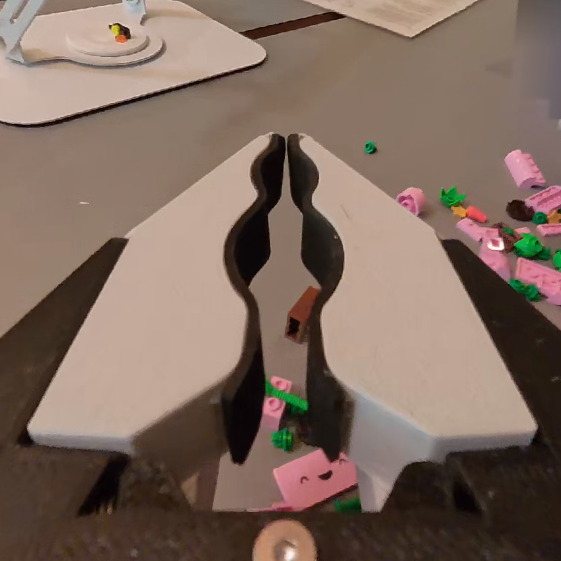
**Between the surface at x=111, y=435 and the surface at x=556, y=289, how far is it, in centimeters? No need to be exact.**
Approximately 25 centimeters.

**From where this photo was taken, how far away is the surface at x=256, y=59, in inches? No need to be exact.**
Approximately 17 inches.

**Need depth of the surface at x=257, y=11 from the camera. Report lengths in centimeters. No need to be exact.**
Approximately 51 centimeters.

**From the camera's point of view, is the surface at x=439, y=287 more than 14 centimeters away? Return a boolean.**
False

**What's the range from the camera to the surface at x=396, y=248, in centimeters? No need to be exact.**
Approximately 9 centimeters.

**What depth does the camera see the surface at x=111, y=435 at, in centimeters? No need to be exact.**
Approximately 7 centimeters.

